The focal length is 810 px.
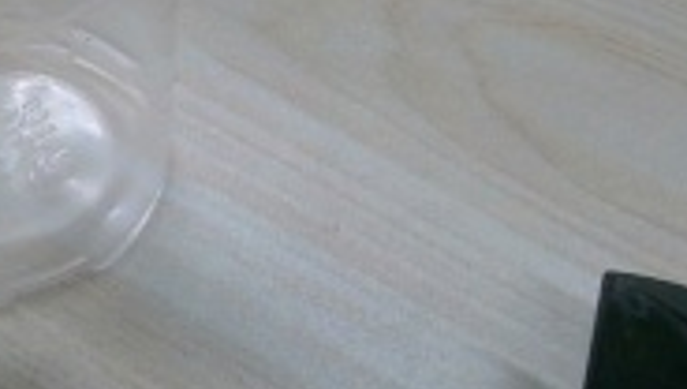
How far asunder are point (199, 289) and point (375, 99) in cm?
4.4

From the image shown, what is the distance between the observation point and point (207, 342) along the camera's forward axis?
0.346 feet

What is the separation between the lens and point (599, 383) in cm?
9.2

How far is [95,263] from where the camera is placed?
10.9cm

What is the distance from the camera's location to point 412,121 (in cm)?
13.2

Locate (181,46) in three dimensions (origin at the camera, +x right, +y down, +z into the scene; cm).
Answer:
(-2.7, -2.4, 13.4)

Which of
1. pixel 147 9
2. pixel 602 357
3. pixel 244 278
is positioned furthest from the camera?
pixel 147 9

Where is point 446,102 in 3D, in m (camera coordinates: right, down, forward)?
(0.015, -0.014, 0.135)

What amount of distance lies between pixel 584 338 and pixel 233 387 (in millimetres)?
48

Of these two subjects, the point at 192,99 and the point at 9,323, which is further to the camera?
the point at 192,99

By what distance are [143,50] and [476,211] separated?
5.7 cm

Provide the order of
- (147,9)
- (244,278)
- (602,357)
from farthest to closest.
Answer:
(147,9) → (244,278) → (602,357)

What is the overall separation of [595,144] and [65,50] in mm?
84

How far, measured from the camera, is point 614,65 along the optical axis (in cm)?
14.4

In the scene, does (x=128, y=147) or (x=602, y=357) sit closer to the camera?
(x=602, y=357)

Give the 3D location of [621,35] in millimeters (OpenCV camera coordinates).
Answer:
(45, -26, 148)

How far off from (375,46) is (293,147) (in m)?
0.025

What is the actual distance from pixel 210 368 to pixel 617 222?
6.3 centimetres

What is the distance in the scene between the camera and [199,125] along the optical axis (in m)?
0.125

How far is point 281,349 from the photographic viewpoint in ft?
0.350

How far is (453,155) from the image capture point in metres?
0.129

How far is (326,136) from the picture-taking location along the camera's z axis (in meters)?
0.128
